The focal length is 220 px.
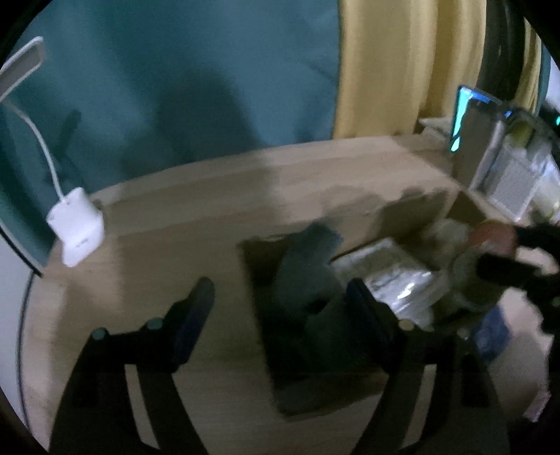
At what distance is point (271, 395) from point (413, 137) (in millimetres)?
563

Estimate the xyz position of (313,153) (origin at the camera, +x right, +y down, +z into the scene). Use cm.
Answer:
(6.3, -13.5, 37.6)

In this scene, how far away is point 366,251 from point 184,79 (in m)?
0.339

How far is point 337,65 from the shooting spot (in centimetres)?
28.3

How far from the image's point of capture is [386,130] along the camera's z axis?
0.408 meters

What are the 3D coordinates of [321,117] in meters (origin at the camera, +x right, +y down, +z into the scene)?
(0.080, -0.209, 0.367)

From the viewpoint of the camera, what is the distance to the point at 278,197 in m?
0.296

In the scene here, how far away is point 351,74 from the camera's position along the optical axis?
11.58 inches

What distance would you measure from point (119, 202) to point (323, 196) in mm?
358

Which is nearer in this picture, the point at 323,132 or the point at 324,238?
the point at 324,238

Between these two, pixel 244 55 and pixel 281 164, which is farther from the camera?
pixel 281 164

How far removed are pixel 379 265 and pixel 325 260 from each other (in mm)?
47

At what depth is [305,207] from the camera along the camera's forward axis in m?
0.279

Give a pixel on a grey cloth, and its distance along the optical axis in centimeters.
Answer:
(308, 266), 14.3 centimeters

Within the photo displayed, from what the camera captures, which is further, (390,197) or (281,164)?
(281,164)

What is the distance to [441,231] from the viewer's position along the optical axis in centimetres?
17.1

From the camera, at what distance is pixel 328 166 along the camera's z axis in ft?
1.128

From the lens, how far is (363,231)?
181 millimetres
